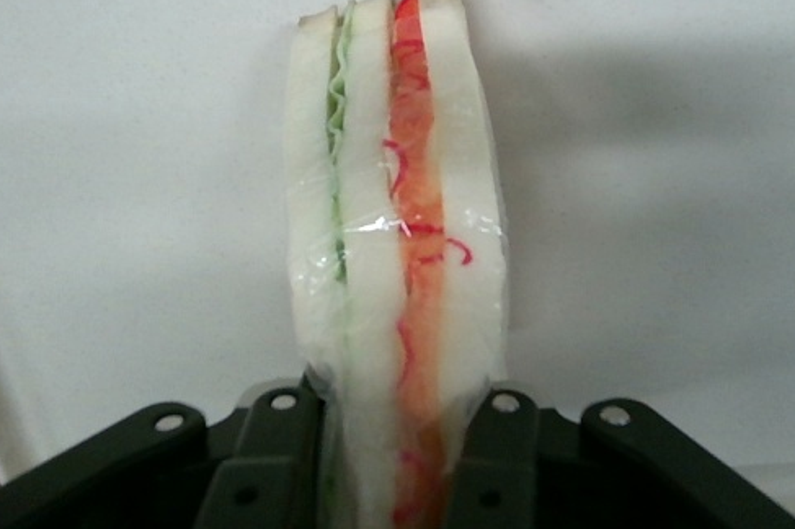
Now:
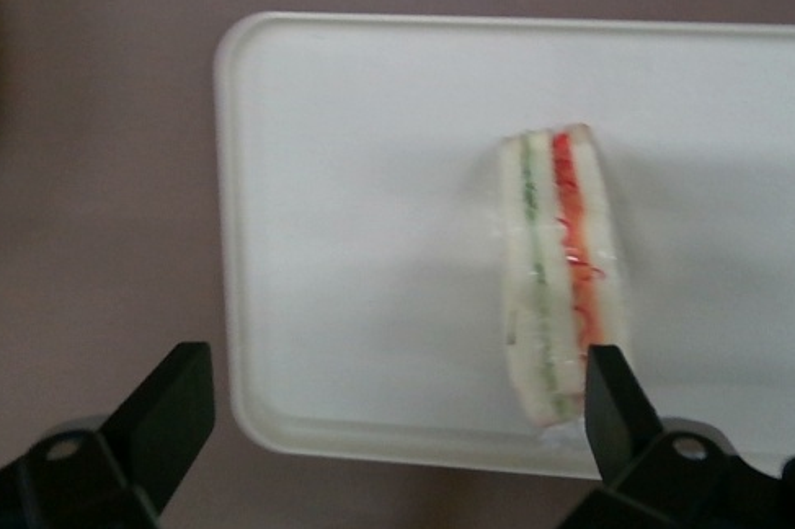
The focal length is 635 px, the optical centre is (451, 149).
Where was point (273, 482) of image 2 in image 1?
out of view
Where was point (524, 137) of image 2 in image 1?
[339, 10]
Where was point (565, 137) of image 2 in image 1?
[413, 0]
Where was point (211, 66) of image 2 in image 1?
out of view
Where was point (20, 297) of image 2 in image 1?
out of view
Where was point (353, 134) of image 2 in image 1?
[63, 55]
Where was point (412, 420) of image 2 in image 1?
hidden
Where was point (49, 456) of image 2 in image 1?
on the gripper
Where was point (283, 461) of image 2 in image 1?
out of view
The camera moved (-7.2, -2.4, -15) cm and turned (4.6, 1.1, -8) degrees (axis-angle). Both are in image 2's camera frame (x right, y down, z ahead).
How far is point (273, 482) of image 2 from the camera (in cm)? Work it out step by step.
In image 1: out of view, so can't triangulate
Estimated depth ≈ 40.7 cm
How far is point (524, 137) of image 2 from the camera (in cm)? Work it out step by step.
In image 1: (339, 10)
Lens distortion: small
Corrected for the turn = (339, 10) rotated by (-4.6, -1.1, 8) degrees = (345, 47)
Shift in x = 345 − 524 = -179 px
Pixels from centre = 345 − 451 = -106 px
Depth = (focal length × move right − pixels from centre × move ahead) ÷ shift = (635 × (-7.2) − (-106) × (-15)) ÷ (-179) = (-4572 − 1590) ÷ (-179) = -6162 ÷ (-179) = 34.4 cm
